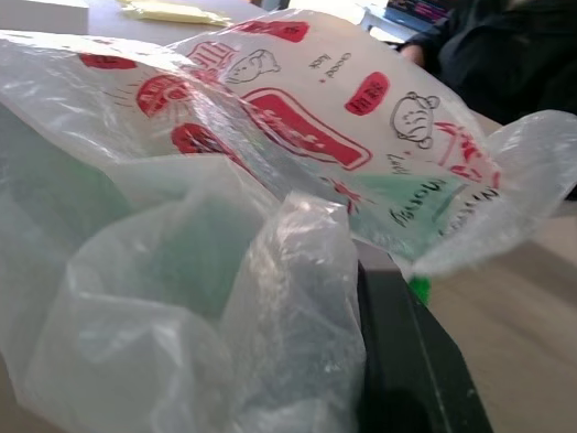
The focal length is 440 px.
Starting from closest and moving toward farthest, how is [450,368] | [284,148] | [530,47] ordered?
[450,368] < [284,148] < [530,47]

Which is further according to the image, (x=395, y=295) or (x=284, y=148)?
(x=284, y=148)

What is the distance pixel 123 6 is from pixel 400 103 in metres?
0.474

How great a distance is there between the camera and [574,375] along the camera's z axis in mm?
223

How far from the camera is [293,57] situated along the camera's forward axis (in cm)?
18.9

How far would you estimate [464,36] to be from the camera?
891 millimetres

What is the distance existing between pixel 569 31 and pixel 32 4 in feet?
2.967

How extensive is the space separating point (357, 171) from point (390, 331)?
0.351 feet

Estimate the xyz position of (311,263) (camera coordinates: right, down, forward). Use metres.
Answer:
(0.004, 0.007, 0.068)

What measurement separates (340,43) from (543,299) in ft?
0.679

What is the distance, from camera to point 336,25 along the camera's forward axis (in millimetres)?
187

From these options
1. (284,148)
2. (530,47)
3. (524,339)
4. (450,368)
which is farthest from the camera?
(530,47)

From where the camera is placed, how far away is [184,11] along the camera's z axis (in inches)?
22.48

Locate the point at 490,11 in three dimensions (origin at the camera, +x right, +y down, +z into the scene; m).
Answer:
(0.417, -0.423, 0.887)

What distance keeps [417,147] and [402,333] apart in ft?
0.381

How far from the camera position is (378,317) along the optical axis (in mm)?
65

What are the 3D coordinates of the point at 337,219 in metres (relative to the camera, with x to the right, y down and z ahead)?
(0.008, 0.001, 0.075)

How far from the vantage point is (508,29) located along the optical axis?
86.3 cm

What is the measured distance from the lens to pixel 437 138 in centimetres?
16.7

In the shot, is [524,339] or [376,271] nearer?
[376,271]

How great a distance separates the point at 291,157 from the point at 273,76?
0.146 ft

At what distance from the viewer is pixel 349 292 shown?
0.067 metres

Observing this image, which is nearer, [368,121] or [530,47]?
[368,121]
